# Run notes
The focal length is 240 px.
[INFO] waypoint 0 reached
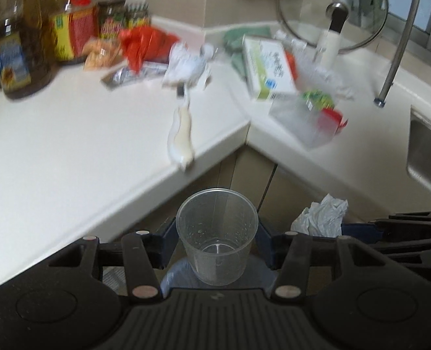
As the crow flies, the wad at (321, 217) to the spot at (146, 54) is 354 millimetres.
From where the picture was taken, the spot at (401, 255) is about 99 millimetres away.
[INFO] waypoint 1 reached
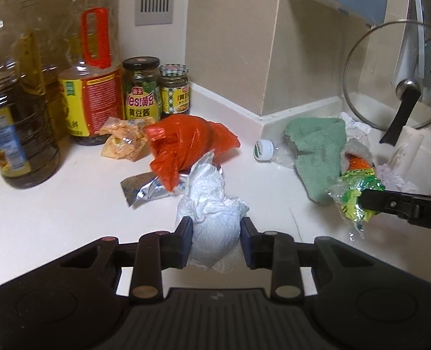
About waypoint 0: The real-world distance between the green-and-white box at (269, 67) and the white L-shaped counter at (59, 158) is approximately 337 millimetres.
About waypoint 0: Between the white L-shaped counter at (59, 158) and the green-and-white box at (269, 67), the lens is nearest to the white L-shaped counter.
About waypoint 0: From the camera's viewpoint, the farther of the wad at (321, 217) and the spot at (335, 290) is the wad at (321, 217).
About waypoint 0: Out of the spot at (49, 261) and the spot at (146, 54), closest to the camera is the spot at (49, 261).
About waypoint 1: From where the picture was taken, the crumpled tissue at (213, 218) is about 142 millimetres away.
